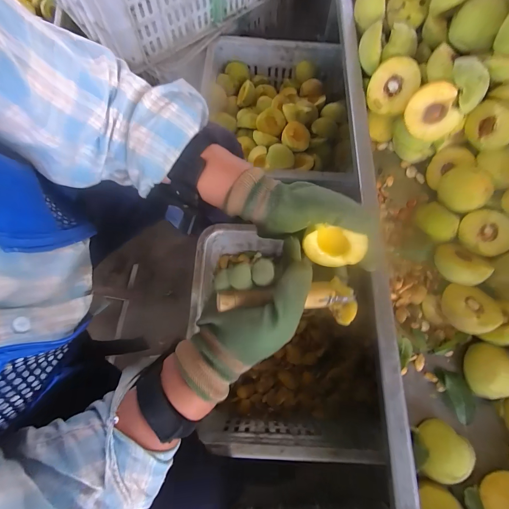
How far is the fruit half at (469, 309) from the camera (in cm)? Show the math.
Edge pixels: (440, 309), (502, 310)
Real size ≈ 7.1 cm
Apparent size = √((502 - 440)² + (310 - 309)²) = 62 px
Focal length ≈ 280 px
Distance from the camera = focal length × real size / apparent size = 280 × 7.1 / 62 = 32.1 cm
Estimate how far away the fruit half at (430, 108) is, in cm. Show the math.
Edge pixels: (434, 81), (434, 142)
Real size ≈ 7.4 cm
Apparent size = 142 - 81 = 61 px
Distance from the camera = focal length × real size / apparent size = 280 × 7.4 / 61 = 34.0 cm
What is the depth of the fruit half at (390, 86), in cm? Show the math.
Edge pixels: (395, 56), (395, 116)
Real size ≈ 8.0 cm
Apparent size = 116 - 56 = 60 px
Distance from the camera = focal length × real size / apparent size = 280 × 8.0 / 60 = 37.3 cm
